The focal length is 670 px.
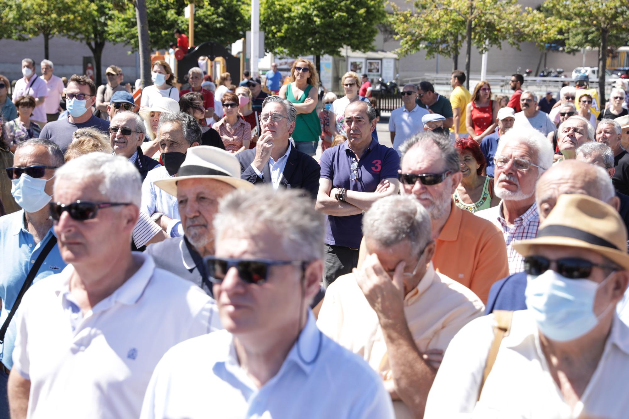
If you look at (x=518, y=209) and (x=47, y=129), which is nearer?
(x=518, y=209)

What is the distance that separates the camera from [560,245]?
221 centimetres

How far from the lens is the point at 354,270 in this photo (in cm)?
301

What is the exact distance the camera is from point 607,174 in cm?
326

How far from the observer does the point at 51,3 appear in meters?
37.4

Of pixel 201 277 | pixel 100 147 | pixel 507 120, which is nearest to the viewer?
pixel 201 277

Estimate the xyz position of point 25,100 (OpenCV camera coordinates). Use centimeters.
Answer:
(-427, -161, 990)

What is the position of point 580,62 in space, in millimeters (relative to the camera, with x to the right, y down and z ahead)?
(27971, -15449, 70562)

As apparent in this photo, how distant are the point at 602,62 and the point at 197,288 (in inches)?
1126

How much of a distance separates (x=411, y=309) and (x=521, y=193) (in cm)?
162

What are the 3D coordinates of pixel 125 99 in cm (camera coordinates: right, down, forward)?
(-228, -132, 809)

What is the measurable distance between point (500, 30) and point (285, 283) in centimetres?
2713

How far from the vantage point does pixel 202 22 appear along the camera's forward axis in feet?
125

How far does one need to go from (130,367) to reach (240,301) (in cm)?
72

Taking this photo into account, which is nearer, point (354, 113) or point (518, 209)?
point (518, 209)

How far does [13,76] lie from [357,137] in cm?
4707

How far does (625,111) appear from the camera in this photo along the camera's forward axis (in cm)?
1292

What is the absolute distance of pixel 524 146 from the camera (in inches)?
173

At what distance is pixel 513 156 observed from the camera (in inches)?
173

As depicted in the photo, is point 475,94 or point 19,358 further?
point 475,94

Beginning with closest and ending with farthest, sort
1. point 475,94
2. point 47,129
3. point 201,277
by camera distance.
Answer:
point 201,277 < point 47,129 < point 475,94

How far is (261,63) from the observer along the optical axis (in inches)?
1235

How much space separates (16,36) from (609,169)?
40.3 m
